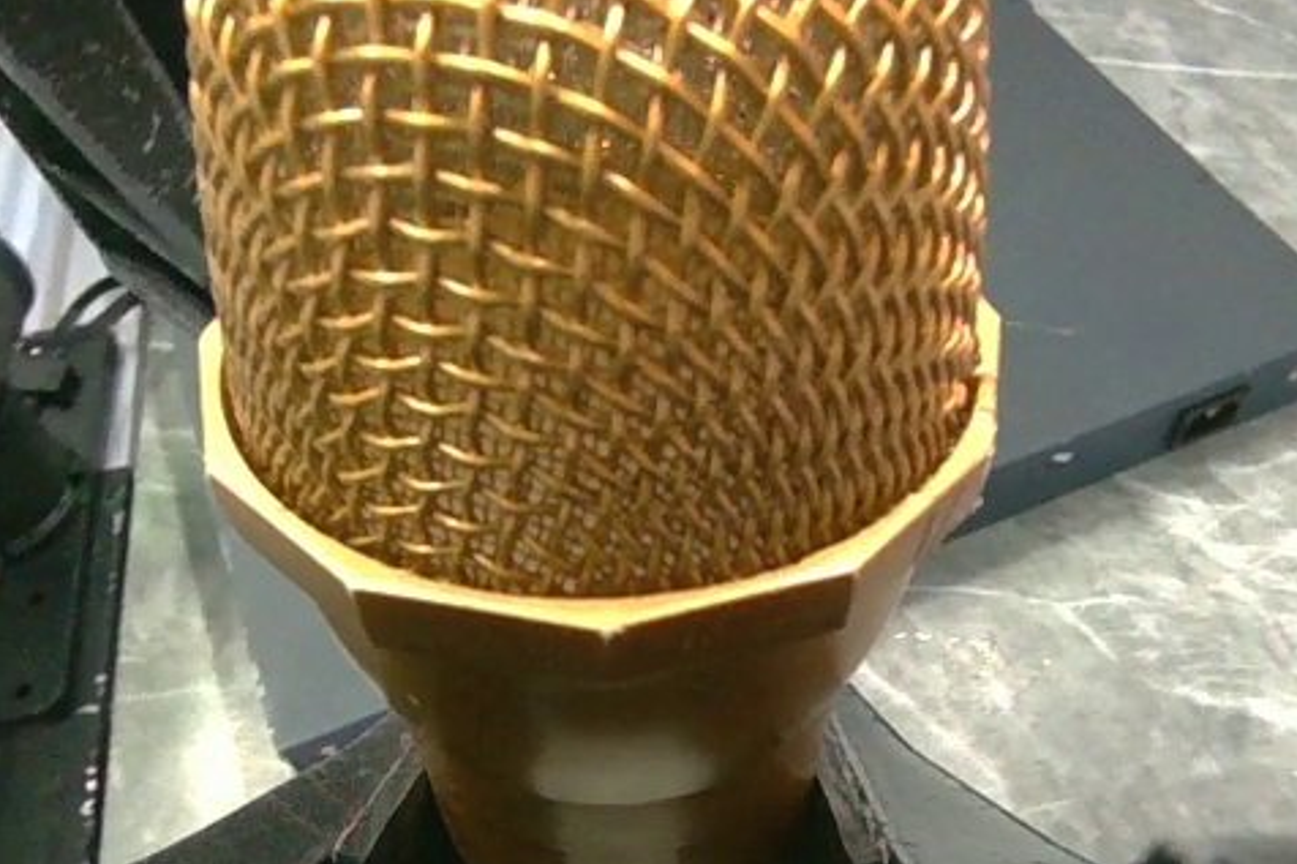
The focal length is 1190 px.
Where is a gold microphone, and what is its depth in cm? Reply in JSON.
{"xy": [600, 347], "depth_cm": 6.3}
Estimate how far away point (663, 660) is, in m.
0.071
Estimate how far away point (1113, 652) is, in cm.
43.7
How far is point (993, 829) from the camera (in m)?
0.089
